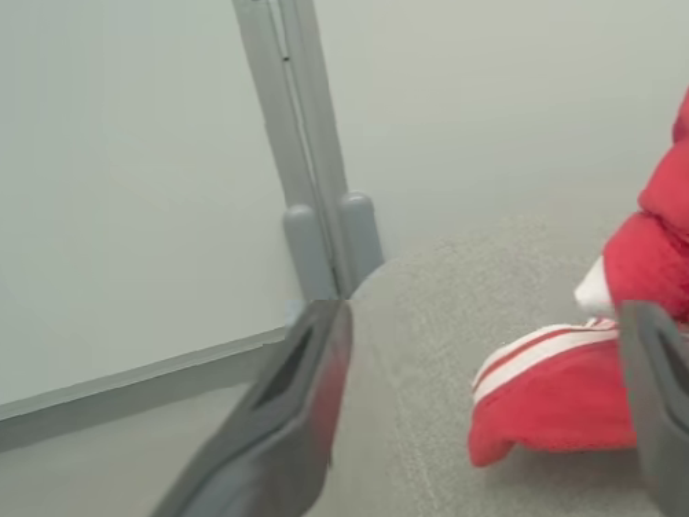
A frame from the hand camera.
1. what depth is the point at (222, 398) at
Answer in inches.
35.6 in
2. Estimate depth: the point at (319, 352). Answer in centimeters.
9.7 cm
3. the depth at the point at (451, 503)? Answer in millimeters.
287 mm
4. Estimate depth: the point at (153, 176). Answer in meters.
0.768 m
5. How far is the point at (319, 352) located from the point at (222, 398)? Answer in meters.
0.838 m
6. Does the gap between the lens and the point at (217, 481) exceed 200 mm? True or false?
false
